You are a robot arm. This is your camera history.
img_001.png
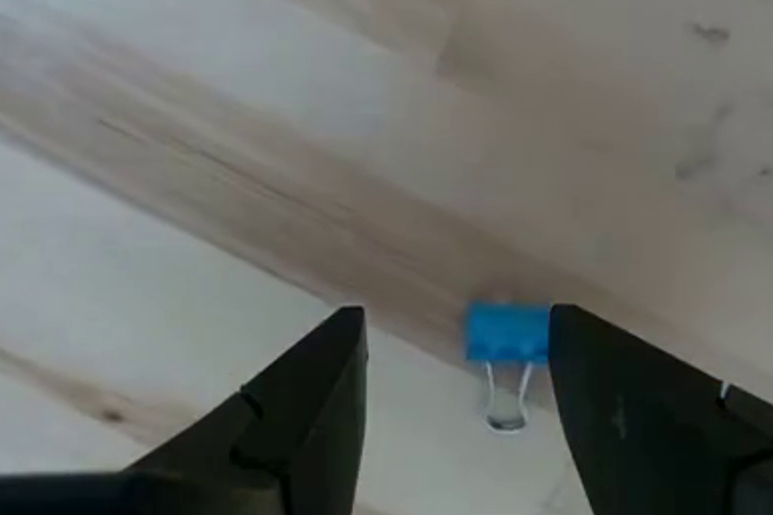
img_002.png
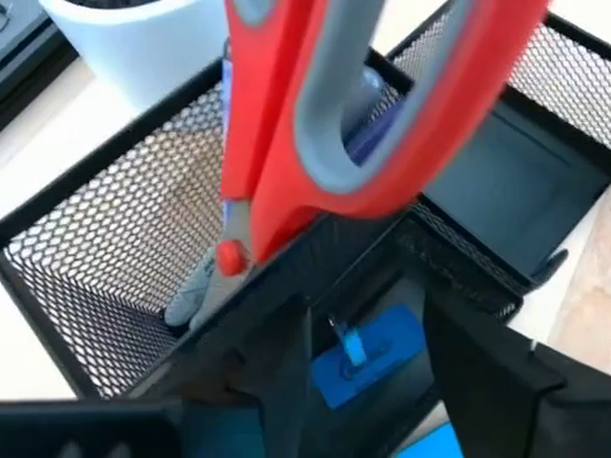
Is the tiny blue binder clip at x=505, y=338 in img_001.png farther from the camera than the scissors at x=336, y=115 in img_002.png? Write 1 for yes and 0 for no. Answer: 1
